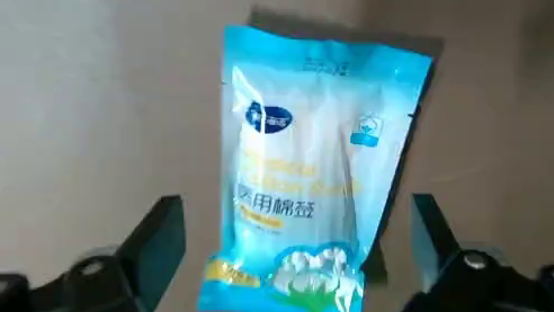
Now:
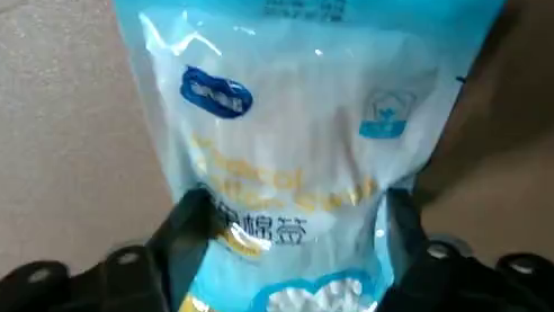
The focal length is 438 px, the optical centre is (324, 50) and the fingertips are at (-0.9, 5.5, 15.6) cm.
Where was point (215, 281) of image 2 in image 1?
[246, 248]
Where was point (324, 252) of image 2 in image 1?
[324, 226]
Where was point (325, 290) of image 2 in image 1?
[321, 255]
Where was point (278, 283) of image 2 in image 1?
[291, 247]
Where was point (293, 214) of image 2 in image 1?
[307, 198]
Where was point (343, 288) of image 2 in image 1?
[333, 255]
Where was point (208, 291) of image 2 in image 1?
[240, 255]
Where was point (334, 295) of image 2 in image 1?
[327, 260]
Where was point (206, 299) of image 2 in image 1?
[236, 262]
